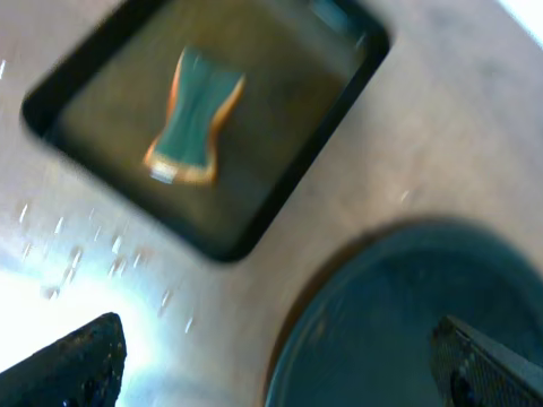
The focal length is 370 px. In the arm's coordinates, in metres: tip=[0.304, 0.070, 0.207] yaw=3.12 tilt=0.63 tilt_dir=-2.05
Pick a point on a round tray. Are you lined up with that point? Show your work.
Round tray: at (423, 305)
Where the gripper would land if lowered vertically: (195, 269)
Offset right in the image ~ 0.218 m
Offset up in the image ~ -0.038 m
Image right, in the arm's axes = (cos(yaw), sin(yaw)) = (cos(3.12), sin(3.12)) = (-1.000, 0.022)
Image up, in the arm's axes = (-sin(yaw), cos(yaw)) = (-0.022, -1.000)
Move = offset right * image right + offset up * image up = 0.218 * (-1.000, 0.022) + (-0.038) * (-0.022, -1.000) = (-0.217, 0.043) m
New position = tip + move = (0.304, 0.070) + (-0.217, 0.043) = (0.087, 0.113) m
Length of the move = sqrt((-0.217)**2 + 0.043**2) = 0.221 m
Lined up (within 0.02 m)? 0.221 >= 0.02, so no
